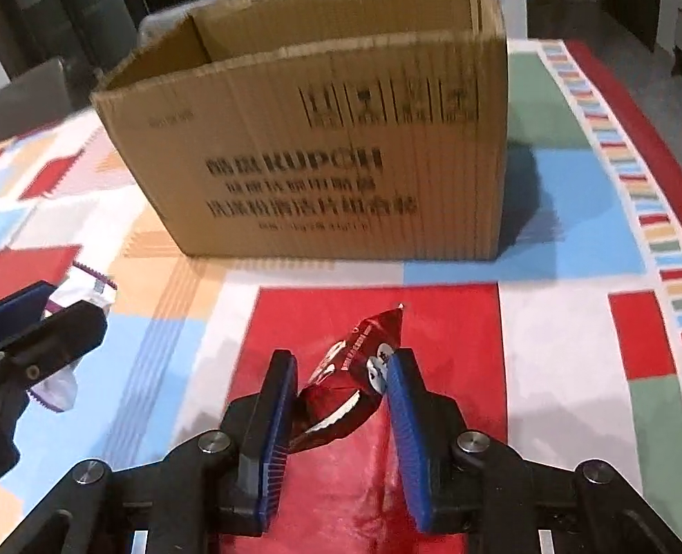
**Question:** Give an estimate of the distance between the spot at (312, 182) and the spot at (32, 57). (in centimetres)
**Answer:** about 211.0 cm

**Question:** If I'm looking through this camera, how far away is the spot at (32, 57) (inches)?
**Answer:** about 56.0 in

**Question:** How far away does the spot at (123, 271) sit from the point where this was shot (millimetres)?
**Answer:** about 333 mm

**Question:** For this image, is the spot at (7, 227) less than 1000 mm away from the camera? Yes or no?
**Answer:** yes

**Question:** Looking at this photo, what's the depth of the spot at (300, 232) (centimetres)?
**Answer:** about 27.1 cm

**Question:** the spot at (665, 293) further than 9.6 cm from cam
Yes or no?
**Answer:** yes

